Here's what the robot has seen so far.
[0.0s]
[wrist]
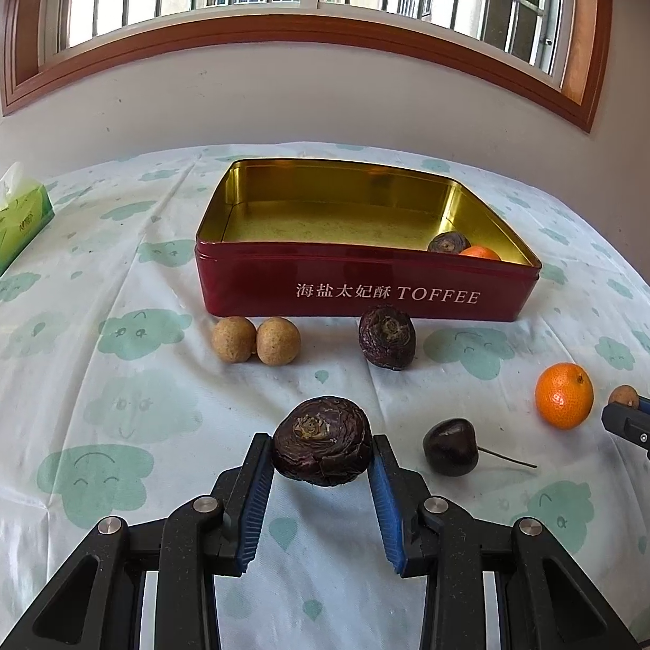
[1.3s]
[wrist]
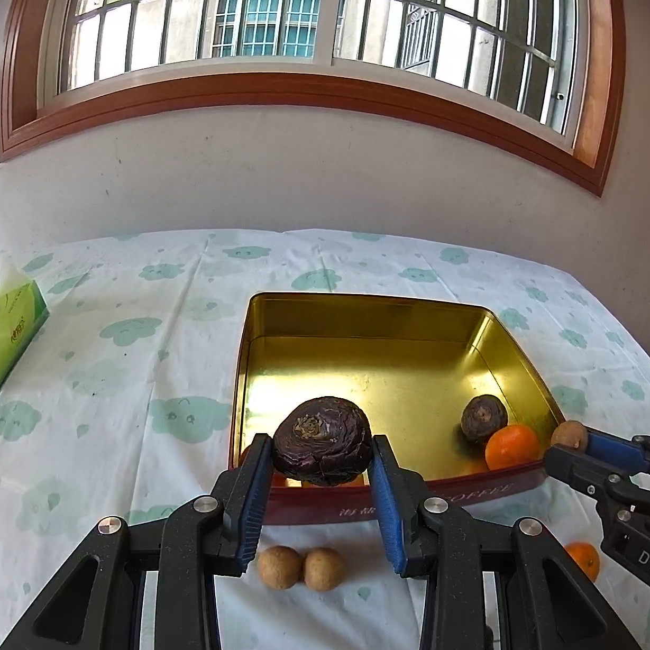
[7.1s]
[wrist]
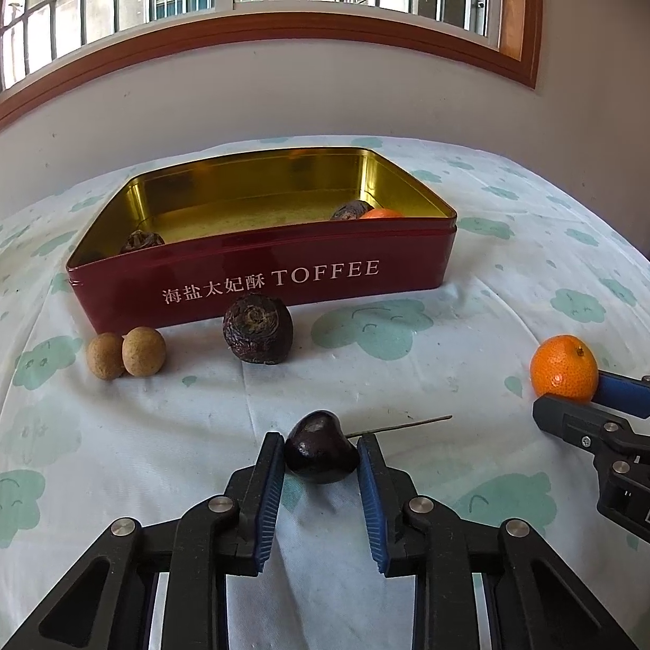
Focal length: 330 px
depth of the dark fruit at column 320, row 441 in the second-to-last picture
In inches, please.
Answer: 4
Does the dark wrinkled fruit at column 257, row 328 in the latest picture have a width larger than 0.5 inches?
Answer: yes
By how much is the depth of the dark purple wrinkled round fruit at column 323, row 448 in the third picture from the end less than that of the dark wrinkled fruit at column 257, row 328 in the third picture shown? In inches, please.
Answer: 2
